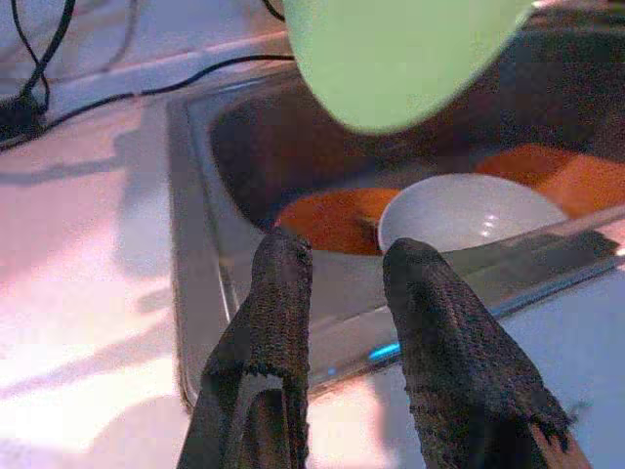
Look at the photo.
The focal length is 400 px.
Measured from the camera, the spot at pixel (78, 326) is 17.1cm away.
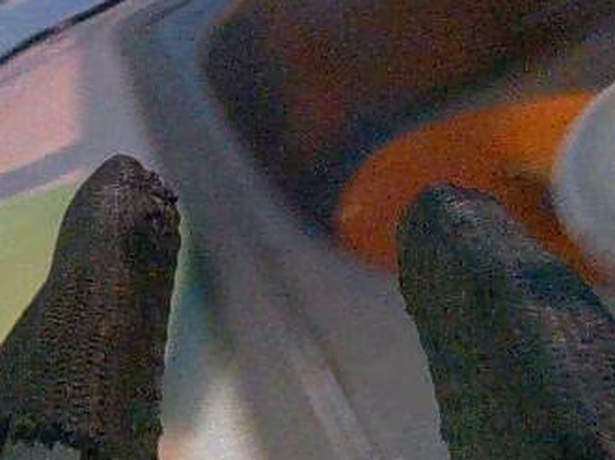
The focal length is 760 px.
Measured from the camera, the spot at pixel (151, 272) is 8.5cm away.
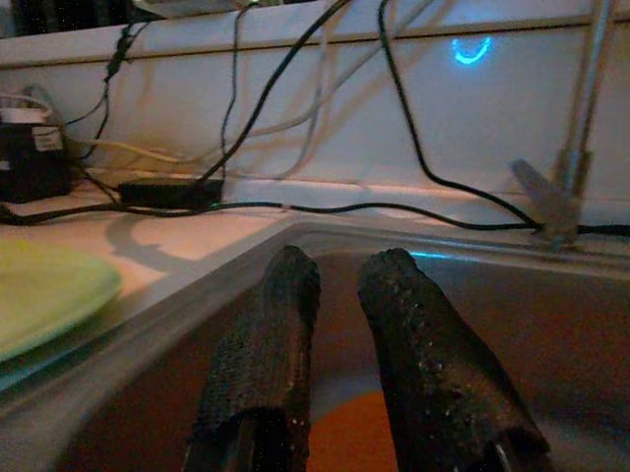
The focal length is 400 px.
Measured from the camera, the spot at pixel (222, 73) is 48.5cm away.
